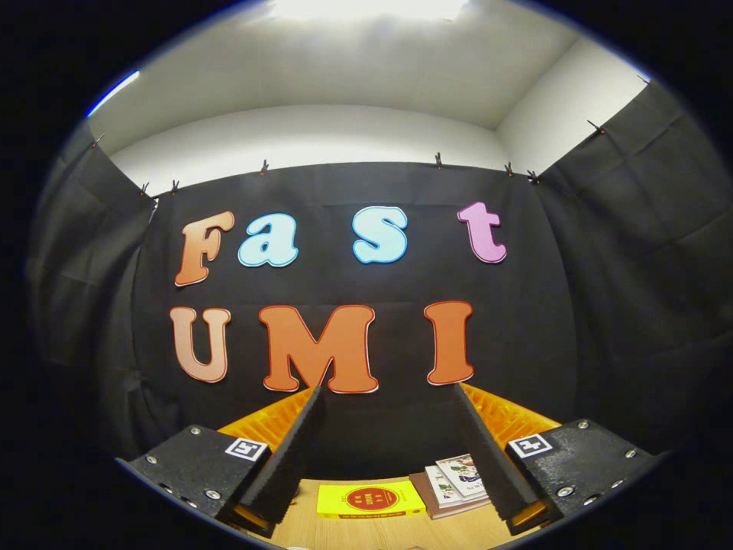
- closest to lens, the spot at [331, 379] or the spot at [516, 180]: the spot at [331, 379]
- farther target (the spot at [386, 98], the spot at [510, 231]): the spot at [386, 98]
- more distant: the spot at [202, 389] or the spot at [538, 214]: the spot at [538, 214]
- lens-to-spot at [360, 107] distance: 1.991 m
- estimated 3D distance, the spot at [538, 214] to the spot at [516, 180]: 0.258 m
